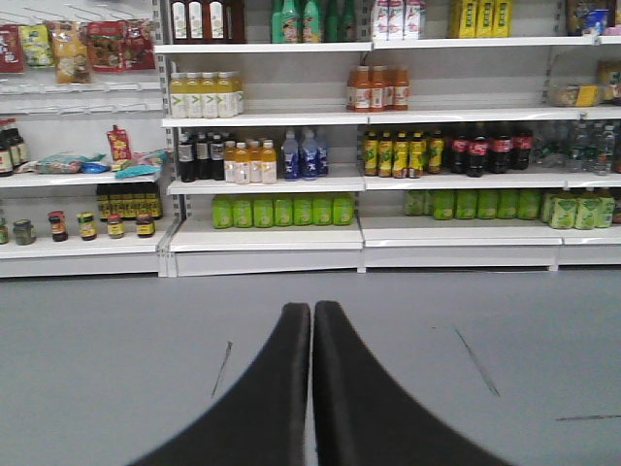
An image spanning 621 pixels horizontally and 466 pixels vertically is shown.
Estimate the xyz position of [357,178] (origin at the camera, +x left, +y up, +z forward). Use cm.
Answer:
(-22.5, 18.9, 221.3)

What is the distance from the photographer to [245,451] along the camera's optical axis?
0.060 meters

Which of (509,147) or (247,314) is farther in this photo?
(509,147)

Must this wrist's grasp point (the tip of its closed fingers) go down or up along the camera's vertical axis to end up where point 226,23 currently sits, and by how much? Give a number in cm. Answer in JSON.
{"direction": "up", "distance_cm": 82.4}

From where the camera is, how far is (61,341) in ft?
5.753

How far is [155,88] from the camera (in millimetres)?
2270

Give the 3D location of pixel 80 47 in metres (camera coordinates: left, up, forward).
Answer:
(1.030, 0.776, 2.176)

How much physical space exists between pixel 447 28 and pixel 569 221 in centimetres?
104.2

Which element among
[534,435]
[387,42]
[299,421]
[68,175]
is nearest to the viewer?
[299,421]

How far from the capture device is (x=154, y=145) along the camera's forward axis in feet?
7.831

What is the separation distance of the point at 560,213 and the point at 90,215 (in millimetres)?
2141

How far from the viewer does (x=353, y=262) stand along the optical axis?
2183 mm

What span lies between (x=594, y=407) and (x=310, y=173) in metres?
1.362

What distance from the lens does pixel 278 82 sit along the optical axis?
7.435ft

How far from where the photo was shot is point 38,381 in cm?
154.8

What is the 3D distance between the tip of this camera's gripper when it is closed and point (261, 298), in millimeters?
1922

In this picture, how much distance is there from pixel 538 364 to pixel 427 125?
3.853 ft

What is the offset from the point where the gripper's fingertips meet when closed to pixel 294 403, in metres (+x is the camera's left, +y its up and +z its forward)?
(0.002, 0.002, -0.047)

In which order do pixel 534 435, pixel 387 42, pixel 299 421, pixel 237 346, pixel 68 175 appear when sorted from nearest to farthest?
pixel 299 421 < pixel 534 435 < pixel 237 346 < pixel 387 42 < pixel 68 175

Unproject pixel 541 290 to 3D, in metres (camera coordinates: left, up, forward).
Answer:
(-0.982, -0.302, 2.033)

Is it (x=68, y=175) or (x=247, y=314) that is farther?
(x=68, y=175)

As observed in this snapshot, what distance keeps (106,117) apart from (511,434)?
83.83 inches

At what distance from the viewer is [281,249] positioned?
214.8cm

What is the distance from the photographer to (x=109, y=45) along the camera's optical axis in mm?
2180

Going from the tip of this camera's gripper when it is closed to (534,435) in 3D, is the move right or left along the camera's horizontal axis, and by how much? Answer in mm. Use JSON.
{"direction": "right", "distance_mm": 604}

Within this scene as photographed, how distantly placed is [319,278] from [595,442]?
1.182 m

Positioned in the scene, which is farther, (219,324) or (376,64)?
(376,64)
